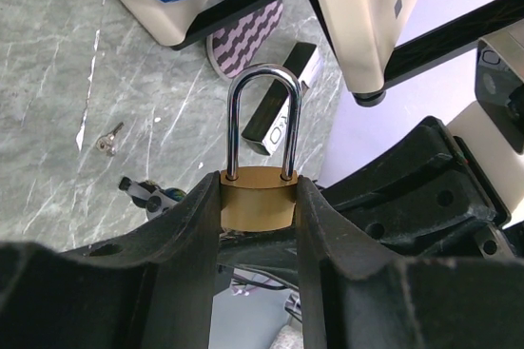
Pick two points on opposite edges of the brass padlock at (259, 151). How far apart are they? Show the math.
True size ≈ 6.4 cm
Endpoints: (256, 231), (264, 64)
Apparent size = √((264 - 256)² + (231 - 64)²) = 167 px
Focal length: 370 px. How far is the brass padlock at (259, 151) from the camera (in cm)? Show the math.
Distance = focal length × true size / apparent size = 370 × 6.4 / 167 = 14.2 cm
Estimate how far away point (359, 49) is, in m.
0.230
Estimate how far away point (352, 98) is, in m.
0.863
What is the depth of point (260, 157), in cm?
61.7
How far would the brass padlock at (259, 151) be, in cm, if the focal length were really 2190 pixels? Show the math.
Distance = focal length × true size / apparent size = 2190 × 6.4 / 167 = 83.9 cm
